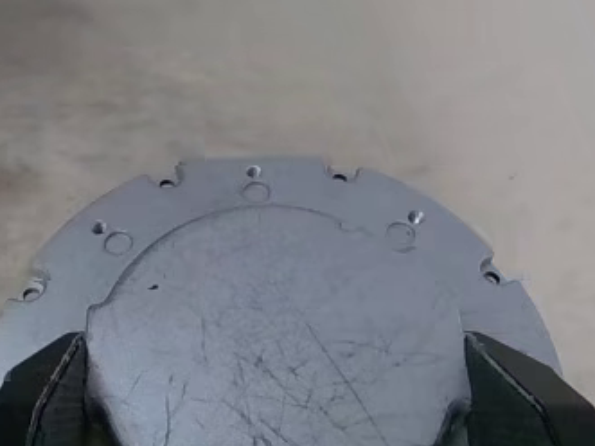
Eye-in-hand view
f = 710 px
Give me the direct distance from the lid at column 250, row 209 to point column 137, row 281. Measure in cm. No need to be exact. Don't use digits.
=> two centimetres
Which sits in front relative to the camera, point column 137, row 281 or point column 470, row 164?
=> point column 137, row 281
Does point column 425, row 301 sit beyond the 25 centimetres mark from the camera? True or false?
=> false
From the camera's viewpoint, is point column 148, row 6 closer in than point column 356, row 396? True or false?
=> false
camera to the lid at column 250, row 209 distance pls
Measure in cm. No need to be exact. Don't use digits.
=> twelve centimetres
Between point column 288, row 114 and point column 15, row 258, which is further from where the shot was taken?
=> point column 288, row 114
